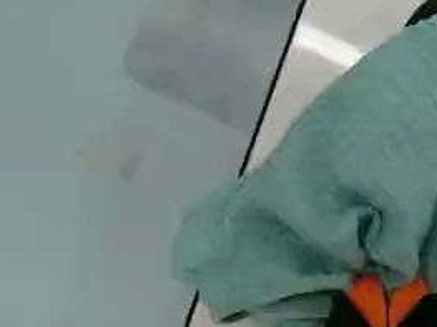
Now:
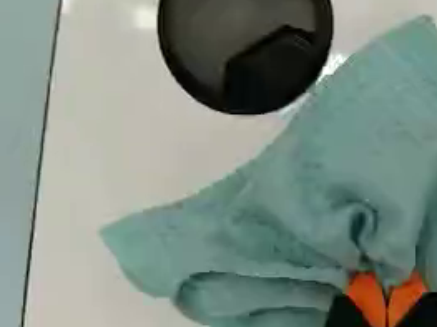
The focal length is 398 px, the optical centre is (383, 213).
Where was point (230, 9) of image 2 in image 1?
out of view
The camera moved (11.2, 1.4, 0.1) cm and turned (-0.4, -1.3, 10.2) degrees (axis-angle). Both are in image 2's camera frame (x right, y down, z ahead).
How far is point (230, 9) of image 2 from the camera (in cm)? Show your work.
Match in image 1: out of view, so can't triangulate
Depth by eye ≈ 20.1 cm
